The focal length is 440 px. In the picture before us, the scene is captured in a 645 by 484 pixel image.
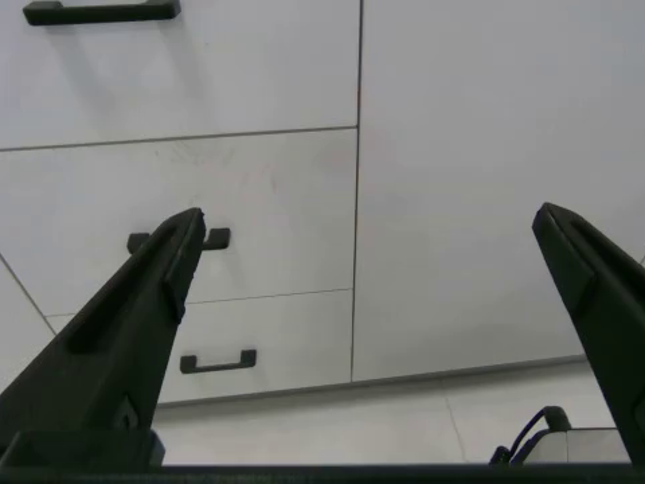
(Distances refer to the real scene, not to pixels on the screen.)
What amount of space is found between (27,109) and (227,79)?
0.171 meters

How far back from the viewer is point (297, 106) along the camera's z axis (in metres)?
0.389

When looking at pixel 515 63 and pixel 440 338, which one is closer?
pixel 515 63

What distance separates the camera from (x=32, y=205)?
0.442m

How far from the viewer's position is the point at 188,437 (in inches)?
27.88

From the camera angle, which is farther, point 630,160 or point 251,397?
point 251,397

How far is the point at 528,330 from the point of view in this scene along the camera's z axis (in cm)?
63.3

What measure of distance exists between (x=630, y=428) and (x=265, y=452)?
69.2 centimetres

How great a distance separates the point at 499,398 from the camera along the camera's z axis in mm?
754

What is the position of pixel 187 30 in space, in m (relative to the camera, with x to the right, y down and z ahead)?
(-0.104, -0.163, 0.345)

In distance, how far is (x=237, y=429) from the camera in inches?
28.44

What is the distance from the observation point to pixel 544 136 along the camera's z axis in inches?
16.82

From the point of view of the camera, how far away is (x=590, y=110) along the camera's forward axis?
415 millimetres

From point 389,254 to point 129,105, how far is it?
302 millimetres

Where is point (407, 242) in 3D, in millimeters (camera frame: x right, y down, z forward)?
(97, 1, 499)

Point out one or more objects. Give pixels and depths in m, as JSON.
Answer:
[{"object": "drawer fronts", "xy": [141, 203], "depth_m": 0.445}]

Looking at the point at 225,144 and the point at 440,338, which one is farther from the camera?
the point at 440,338

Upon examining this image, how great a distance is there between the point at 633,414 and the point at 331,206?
0.381 metres
